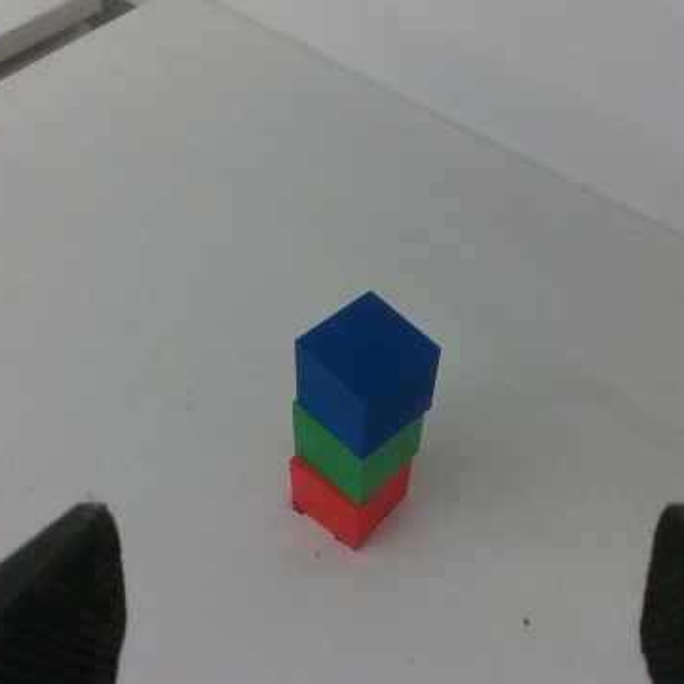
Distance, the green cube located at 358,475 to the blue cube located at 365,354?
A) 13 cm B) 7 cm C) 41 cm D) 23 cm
B) 7 cm
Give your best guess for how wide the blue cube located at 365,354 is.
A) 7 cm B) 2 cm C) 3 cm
A) 7 cm
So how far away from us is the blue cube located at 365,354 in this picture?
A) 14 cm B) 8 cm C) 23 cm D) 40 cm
D) 40 cm
